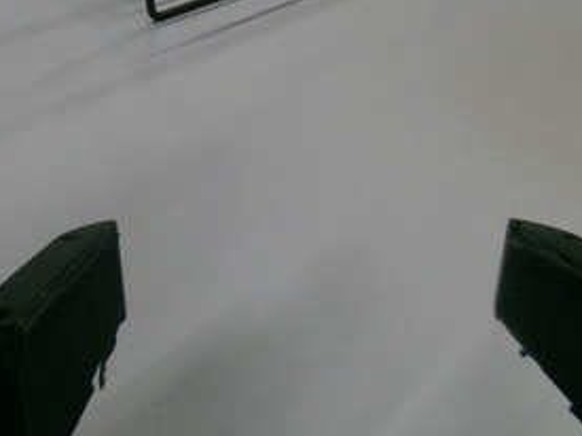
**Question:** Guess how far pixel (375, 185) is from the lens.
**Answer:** about 7.3in

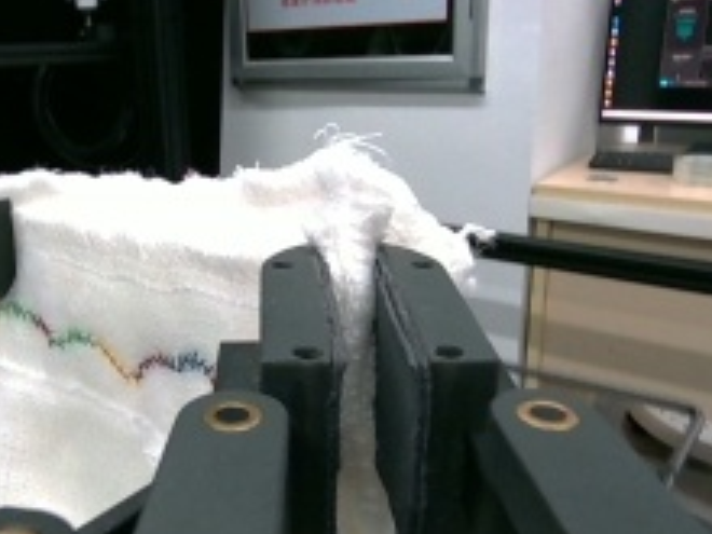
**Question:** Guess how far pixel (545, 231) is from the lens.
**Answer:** about 56.0in

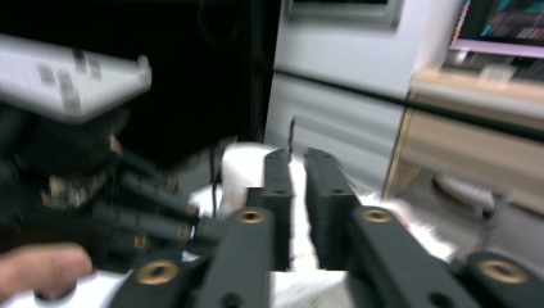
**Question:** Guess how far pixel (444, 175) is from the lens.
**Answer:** about 50.1in

